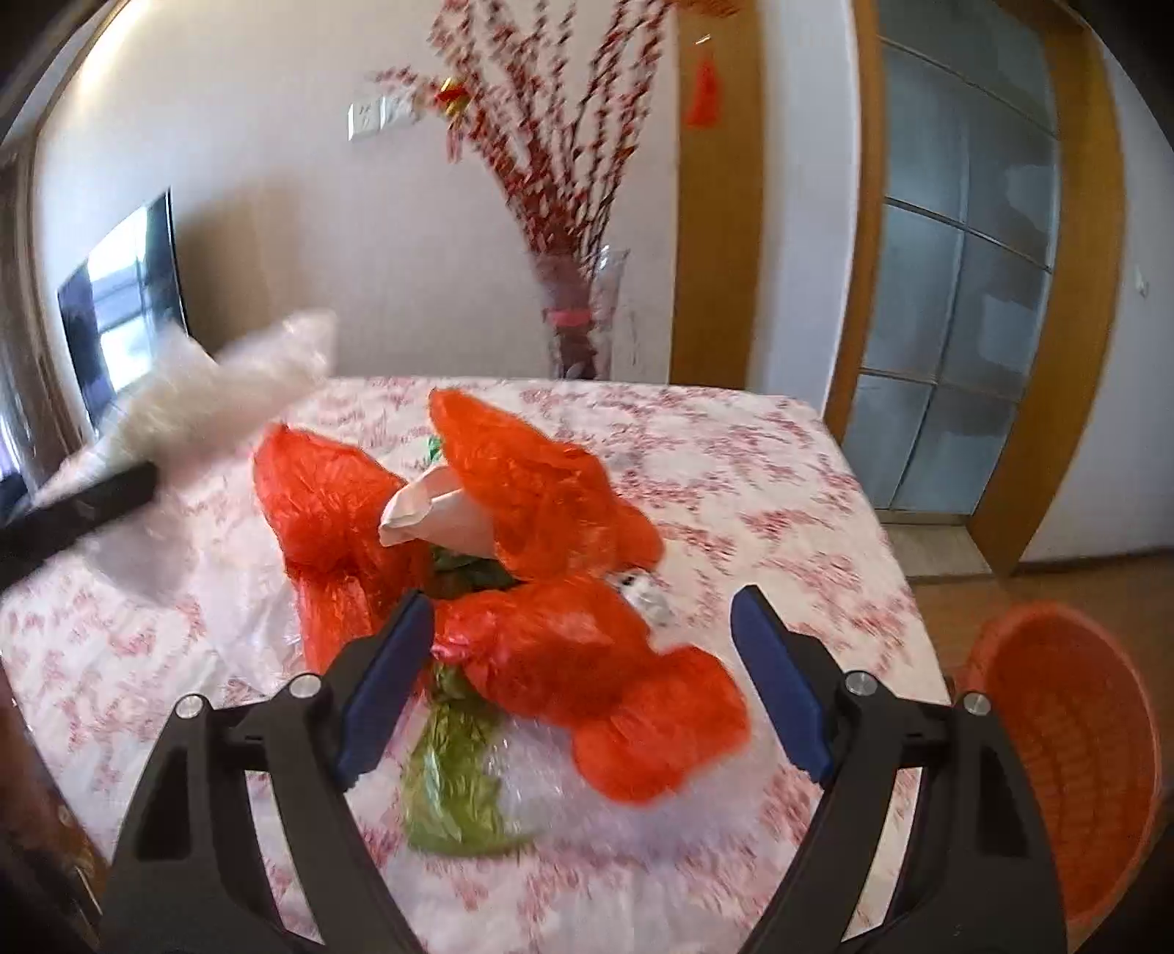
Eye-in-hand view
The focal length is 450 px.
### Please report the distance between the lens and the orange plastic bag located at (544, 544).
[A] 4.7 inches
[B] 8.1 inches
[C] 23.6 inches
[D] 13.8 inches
B

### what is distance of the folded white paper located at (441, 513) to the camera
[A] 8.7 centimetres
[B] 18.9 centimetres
B

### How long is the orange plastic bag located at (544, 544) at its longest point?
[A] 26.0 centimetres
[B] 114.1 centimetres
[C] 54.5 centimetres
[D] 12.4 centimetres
D

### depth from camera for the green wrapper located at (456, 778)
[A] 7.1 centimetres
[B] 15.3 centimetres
B

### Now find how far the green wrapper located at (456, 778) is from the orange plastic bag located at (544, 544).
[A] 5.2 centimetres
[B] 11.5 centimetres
B

